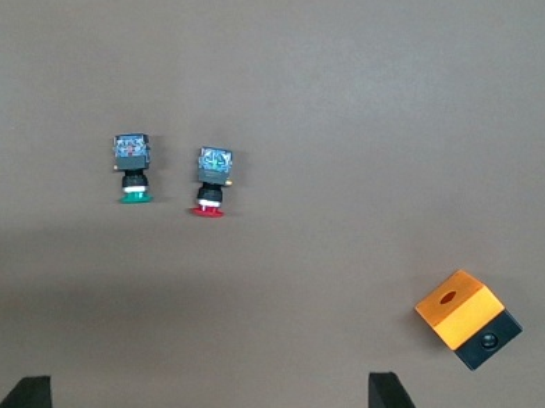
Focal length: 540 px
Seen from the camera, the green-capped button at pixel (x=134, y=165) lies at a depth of six hundred one millimetres.
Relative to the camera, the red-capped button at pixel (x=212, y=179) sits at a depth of six hundred five millimetres.
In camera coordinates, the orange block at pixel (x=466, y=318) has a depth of five hundred seventy-seven millimetres.
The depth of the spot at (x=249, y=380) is six hundred sixty-three millimetres.
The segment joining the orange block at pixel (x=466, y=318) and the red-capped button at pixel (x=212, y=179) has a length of three hundred ten millimetres.
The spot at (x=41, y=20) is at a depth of six hundred four millimetres.
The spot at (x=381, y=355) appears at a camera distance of six hundred sixty-one millimetres.
